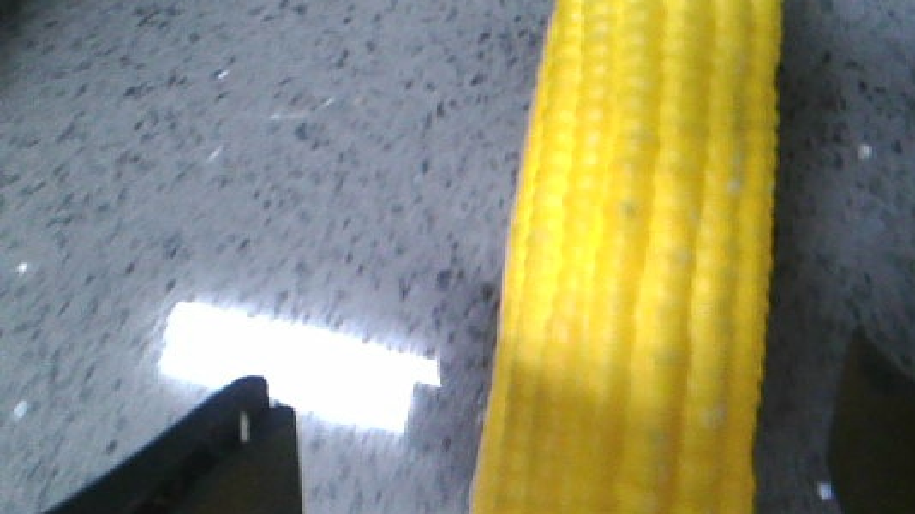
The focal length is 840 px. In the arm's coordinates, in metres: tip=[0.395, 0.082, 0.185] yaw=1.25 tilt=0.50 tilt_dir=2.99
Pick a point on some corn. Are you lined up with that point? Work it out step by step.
Corn: pixel (614, 485)
Where the gripper would land: (577, 411)
Offset right in the picture ≈ 0.006 m
Offset up in the picture ≈ -0.012 m
Picture right, in the arm's axes = (cos(yaw), sin(yaw)) = (cos(1.25), sin(1.25)) = (0.315, 0.949)
Picture up, in the arm's axes = (-sin(yaw), cos(yaw)) = (-0.949, 0.315)
Move = offset right * picture right + offset up * picture up = 0.006 * (0.315, 0.949) + (-0.012) * (-0.949, 0.315) = (0.013, 0.002) m
New position = tip + move = (0.395, 0.082) + (0.013, 0.002) = (0.408, 0.084) m
Distance to move = sqrt(0.013^2 + 0.002^2) = 0.013 m
Lined up (within 0.02 m)? 0.013 < 0.02, so yes
